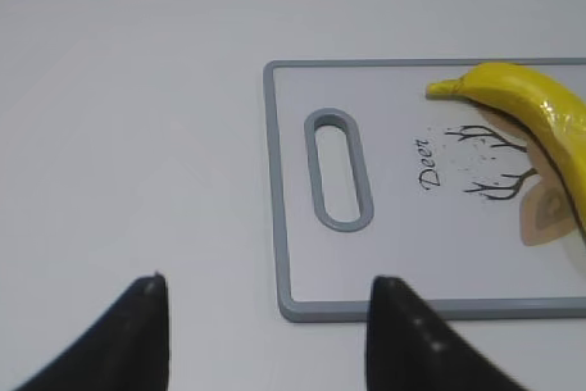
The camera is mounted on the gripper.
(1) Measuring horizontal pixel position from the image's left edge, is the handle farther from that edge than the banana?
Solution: no
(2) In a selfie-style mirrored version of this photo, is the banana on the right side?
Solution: no
